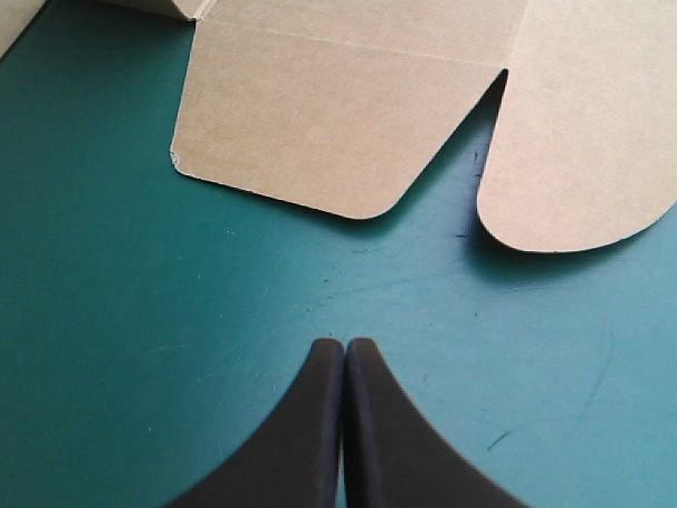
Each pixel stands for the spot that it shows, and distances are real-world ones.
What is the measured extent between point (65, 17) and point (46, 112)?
0.073 m

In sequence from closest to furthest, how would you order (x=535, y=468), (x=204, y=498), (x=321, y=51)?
(x=204, y=498) < (x=535, y=468) < (x=321, y=51)

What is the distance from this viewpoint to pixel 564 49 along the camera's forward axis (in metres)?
0.267

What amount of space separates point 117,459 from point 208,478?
0.181 metres

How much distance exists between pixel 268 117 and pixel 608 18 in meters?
0.175

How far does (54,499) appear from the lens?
223 mm

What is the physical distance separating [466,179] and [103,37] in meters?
0.230

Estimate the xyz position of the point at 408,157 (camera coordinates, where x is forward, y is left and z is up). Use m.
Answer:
(0.263, -0.034, 0.046)

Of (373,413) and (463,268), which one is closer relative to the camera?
(373,413)

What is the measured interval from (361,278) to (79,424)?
13.3cm

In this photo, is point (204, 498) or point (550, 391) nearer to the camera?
point (204, 498)

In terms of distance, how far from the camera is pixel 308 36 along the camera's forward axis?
299mm

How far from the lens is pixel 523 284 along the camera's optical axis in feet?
0.798

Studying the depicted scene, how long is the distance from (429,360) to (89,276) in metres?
0.161

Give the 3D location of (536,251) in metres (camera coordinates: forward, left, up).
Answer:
(0.237, -0.085, 0.001)

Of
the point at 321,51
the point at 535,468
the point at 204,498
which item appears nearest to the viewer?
the point at 204,498

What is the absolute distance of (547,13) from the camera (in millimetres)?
274

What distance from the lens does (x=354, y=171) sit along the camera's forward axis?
0.267 meters

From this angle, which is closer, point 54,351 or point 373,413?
point 373,413

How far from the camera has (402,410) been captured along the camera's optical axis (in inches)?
3.53

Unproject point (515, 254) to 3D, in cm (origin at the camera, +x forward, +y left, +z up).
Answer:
(24.9, -8.0, 0.0)

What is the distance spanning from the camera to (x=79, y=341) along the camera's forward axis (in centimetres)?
24.9

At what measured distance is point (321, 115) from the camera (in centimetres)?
28.1
